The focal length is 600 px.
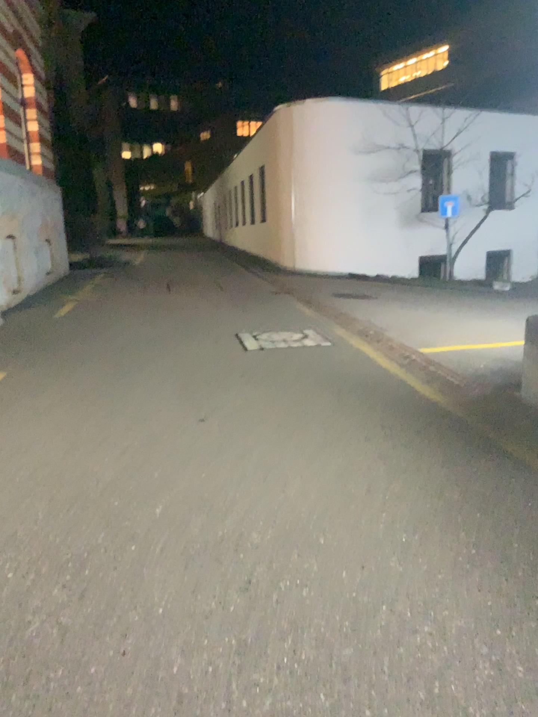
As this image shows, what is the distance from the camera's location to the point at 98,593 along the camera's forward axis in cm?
247

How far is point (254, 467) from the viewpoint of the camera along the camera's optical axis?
3.69 m

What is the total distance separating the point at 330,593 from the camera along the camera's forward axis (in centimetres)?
246

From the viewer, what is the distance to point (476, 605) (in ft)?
7.87

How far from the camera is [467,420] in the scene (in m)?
4.45

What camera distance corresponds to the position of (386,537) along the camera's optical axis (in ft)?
9.50

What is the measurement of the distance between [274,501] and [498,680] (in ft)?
4.87

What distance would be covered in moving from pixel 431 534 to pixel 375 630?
791 mm

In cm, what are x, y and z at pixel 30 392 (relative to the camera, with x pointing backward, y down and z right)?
(-499, 34, -197)

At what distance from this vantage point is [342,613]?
7.68ft

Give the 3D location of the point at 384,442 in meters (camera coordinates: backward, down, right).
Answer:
(-4.08, 0.62, 0.79)

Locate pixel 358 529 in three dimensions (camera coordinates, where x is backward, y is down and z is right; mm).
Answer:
(-2971, 884, 449)

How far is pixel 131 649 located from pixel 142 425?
2310 mm

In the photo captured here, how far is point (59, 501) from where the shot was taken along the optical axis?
328 cm

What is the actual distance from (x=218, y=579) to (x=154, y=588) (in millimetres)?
271

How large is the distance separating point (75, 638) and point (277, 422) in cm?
241

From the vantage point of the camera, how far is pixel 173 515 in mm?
3123
